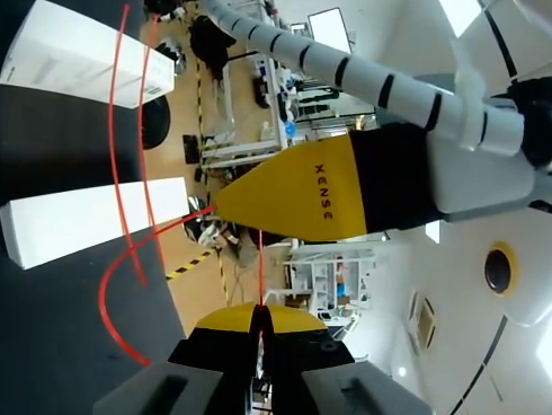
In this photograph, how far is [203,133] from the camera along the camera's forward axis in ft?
6.538

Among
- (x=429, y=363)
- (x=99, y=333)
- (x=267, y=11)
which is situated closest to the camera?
(x=99, y=333)

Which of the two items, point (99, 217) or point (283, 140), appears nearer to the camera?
point (99, 217)

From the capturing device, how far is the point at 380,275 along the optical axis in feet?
13.981

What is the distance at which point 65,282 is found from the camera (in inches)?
8.71

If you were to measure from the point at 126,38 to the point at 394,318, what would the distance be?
5.546 meters

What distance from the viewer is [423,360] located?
2717mm

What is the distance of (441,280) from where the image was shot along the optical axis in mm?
2653

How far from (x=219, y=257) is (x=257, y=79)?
2975 mm

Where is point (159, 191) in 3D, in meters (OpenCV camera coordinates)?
(-0.163, -0.022, 0.305)

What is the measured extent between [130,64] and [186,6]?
2335 mm

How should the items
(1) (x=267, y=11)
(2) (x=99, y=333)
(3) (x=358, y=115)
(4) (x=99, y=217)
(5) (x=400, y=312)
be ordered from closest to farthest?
(4) (x=99, y=217), (2) (x=99, y=333), (1) (x=267, y=11), (5) (x=400, y=312), (3) (x=358, y=115)

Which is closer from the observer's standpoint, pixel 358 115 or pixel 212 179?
pixel 212 179

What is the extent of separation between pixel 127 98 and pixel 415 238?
180.89 inches

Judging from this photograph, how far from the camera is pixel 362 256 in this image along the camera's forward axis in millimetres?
4260

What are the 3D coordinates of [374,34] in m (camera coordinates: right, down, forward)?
(1.828, -3.060, 3.152)

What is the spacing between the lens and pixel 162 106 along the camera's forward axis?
903 millimetres

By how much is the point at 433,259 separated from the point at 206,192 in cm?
331.2

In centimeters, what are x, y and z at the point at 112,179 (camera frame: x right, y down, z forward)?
(-27.2, -4.5, 32.6)

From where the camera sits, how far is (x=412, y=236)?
3941 mm

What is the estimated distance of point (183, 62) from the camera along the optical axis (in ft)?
5.380

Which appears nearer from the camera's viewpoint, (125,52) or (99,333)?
(125,52)

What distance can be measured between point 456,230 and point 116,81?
126.70 inches
